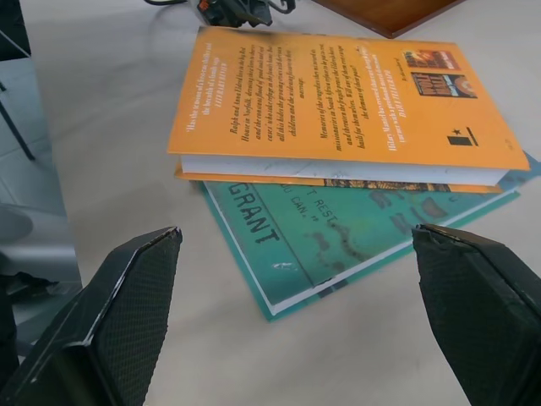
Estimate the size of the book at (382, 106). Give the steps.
True size ≈ 23.5 cm
Opposite edges: (180, 101), (497, 110)
Size in pixels = √((497 − 180)² + (110 − 101)²) = 317 px
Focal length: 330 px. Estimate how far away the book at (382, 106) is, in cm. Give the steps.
Distance = focal length × true size ÷ size in pixels = 330 × 23.5 ÷ 317 = 24.5 cm
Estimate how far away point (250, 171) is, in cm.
22.6
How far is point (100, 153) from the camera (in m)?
0.282
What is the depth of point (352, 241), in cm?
20.9
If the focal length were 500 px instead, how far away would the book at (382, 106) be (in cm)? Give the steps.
Distance = focal length × true size ÷ size in pixels = 500 × 23.5 ÷ 317 = 37.1 cm
